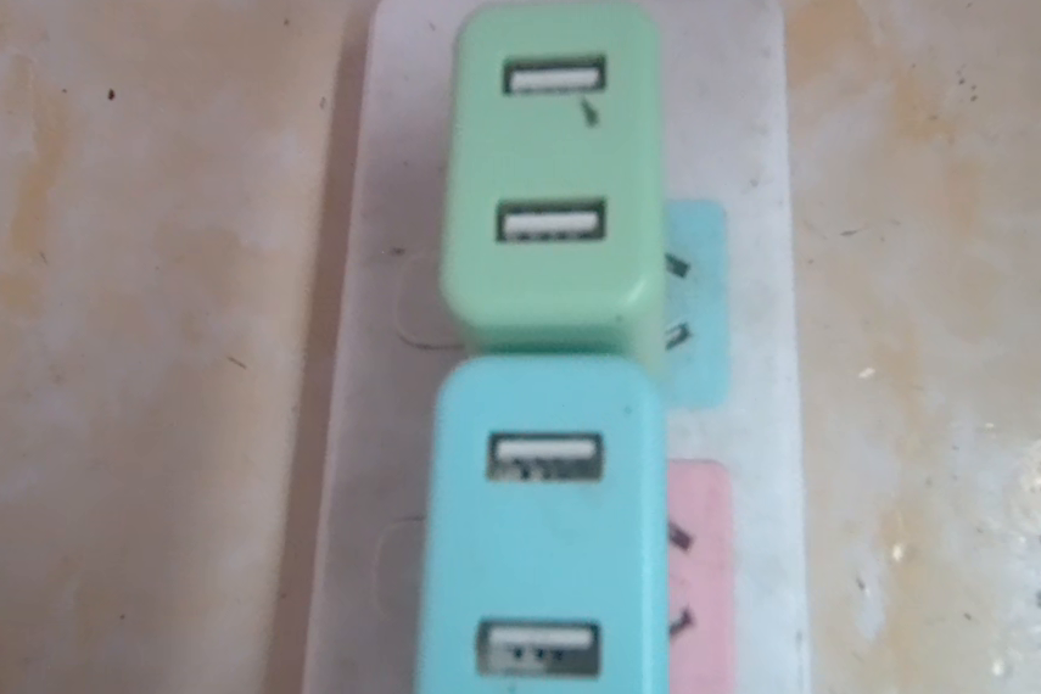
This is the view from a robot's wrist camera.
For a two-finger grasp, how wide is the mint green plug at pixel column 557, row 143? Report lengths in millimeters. Something like 24 mm.
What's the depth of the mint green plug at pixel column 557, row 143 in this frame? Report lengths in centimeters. 9.5 cm or so.
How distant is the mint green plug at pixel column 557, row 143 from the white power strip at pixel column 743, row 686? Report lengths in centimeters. Straight line: 8.0 cm.
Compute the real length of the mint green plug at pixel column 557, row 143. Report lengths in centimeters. My estimate is 4.0 cm.
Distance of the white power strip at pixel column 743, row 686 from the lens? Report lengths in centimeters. 12.2 cm from the camera.
